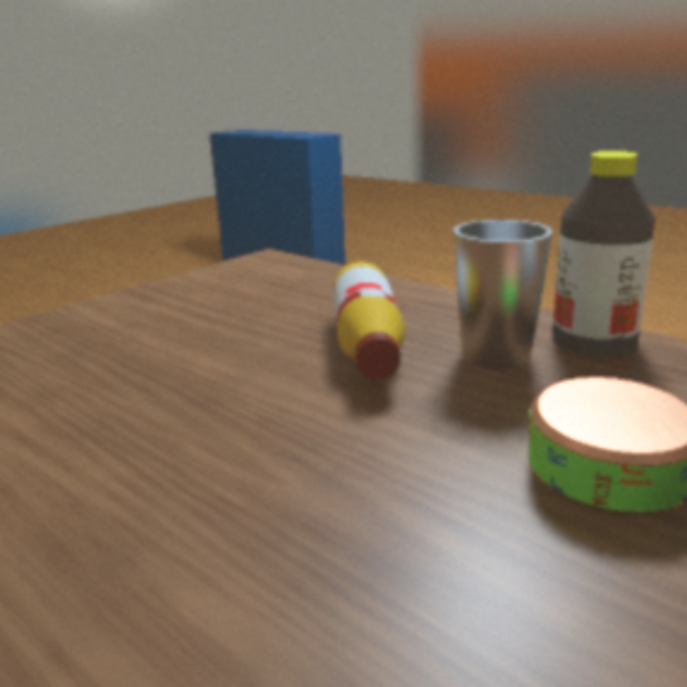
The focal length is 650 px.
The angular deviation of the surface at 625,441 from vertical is 88 degrees.
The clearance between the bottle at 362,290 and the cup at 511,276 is 4.1 cm.
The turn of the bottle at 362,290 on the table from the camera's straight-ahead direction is 2 degrees.
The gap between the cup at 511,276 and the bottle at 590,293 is 1.9 cm.
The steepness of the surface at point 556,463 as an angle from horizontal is 90 degrees.
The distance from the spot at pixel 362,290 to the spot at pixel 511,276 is 11.3 cm.
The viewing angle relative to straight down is 67 degrees.
